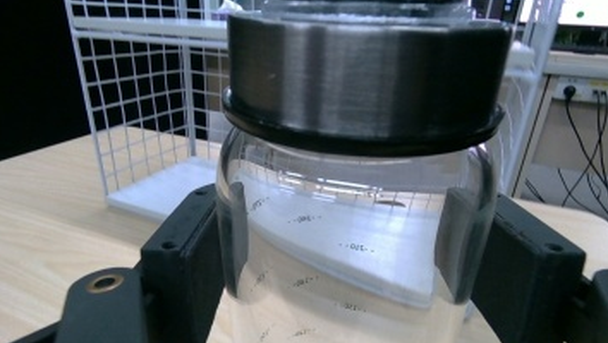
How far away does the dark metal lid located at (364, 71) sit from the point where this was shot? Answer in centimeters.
About 6.0 centimeters
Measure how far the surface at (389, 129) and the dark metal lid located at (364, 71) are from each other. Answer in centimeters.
About 1.0 centimeters
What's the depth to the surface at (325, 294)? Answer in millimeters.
About 72 millimeters
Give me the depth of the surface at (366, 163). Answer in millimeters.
About 64 millimeters
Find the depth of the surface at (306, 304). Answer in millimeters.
About 73 millimeters
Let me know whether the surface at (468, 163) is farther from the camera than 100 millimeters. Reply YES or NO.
NO
